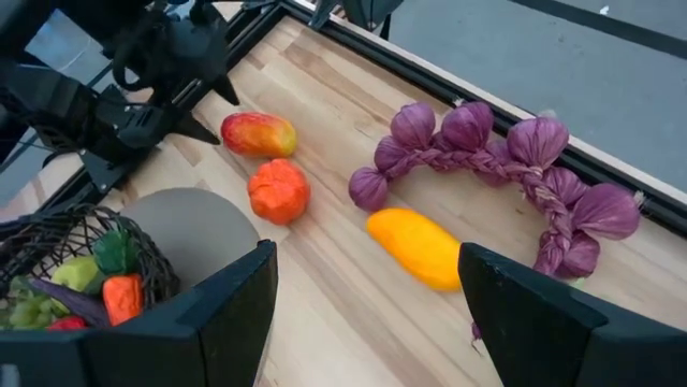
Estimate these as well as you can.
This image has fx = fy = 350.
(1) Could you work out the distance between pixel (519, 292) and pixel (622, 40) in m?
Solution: 1.69 metres
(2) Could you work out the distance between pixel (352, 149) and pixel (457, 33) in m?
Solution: 1.34 metres
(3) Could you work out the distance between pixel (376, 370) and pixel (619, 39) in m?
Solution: 1.58 metres
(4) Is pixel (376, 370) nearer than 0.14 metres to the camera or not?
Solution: no
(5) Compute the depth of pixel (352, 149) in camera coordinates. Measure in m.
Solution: 0.46 metres
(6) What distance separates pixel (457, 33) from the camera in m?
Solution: 1.52 metres
